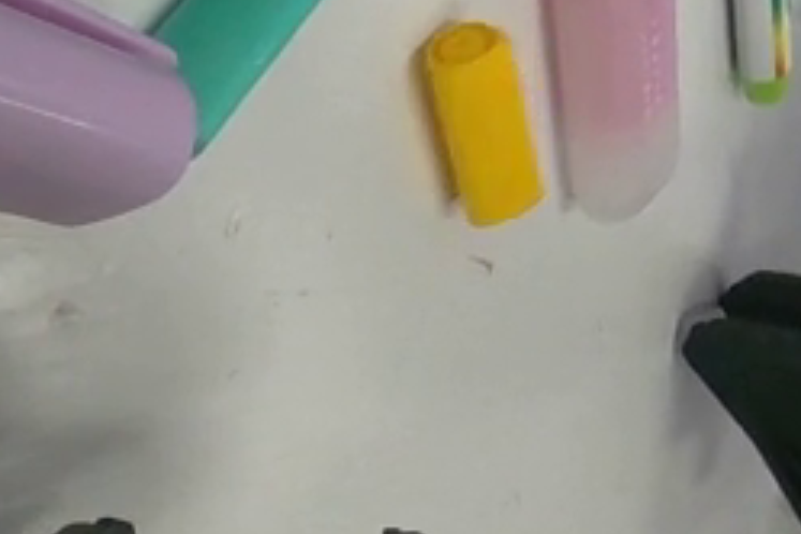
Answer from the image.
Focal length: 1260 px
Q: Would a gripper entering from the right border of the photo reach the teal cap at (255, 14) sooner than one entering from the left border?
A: no
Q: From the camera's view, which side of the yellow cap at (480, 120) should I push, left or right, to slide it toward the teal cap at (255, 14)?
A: right
